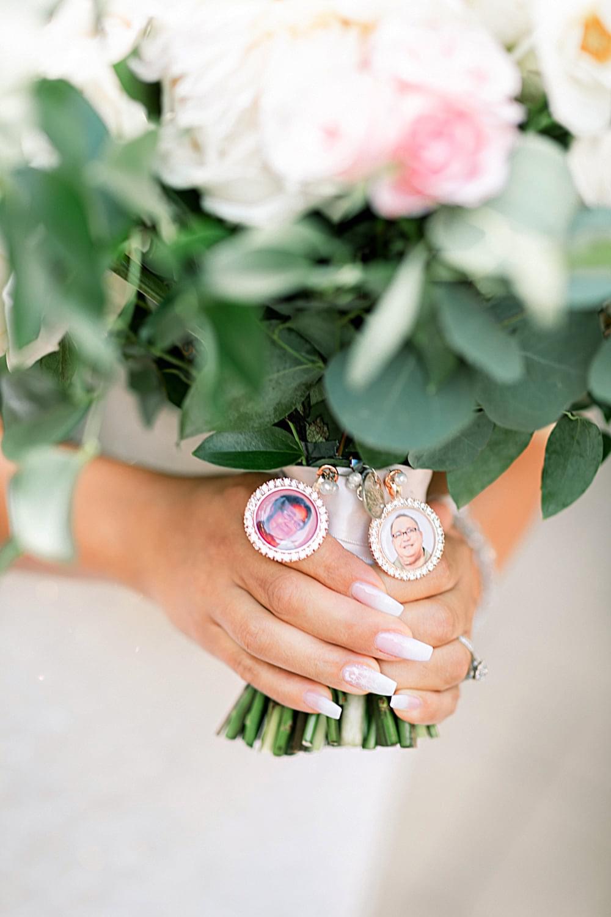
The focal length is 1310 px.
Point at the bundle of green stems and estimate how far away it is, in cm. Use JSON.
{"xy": [319, 727], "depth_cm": 54.9}
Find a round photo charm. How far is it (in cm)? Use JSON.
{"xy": [286, 520], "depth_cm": 50.5}
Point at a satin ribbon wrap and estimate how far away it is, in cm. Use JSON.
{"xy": [352, 509], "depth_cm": 52.1}
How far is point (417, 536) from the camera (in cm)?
51.9
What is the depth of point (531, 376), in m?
0.426
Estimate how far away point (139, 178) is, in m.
0.364
